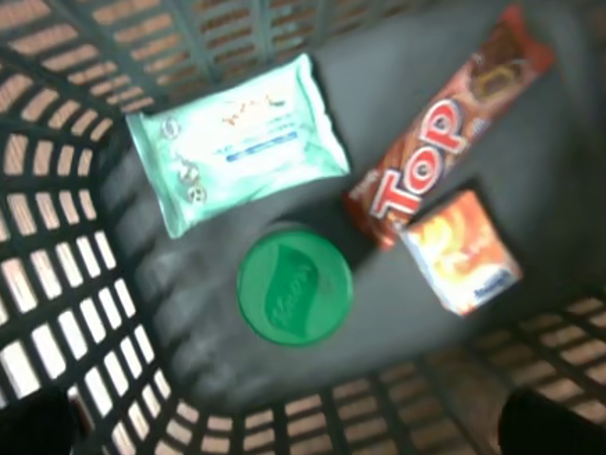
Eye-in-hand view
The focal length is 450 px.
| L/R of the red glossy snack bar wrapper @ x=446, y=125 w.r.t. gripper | right |
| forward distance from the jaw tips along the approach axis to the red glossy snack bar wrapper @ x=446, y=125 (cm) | 24.2 |
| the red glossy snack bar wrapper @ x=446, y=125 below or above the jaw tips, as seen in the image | above |
